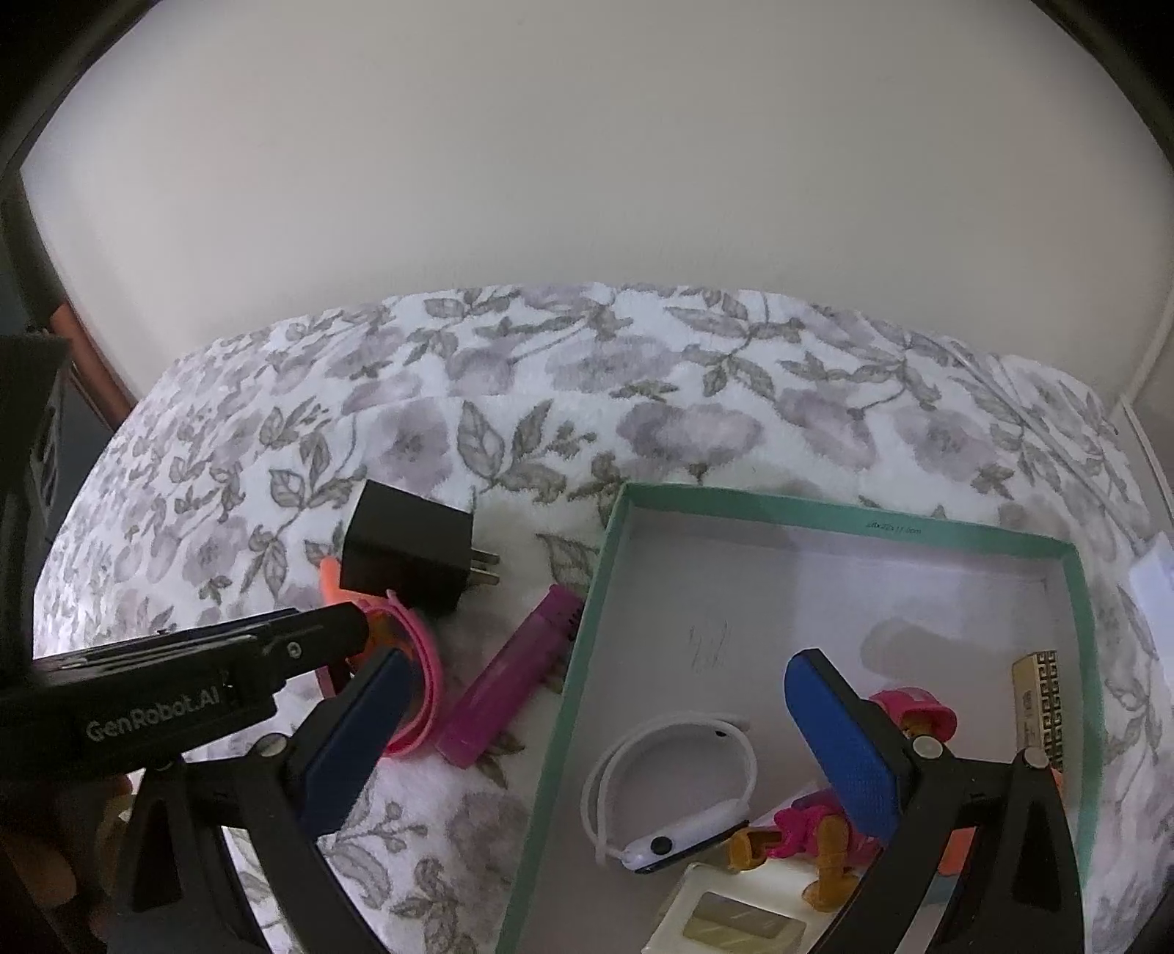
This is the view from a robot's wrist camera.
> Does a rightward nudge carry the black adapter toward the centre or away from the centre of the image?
Toward the centre.
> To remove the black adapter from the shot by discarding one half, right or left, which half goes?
Left.
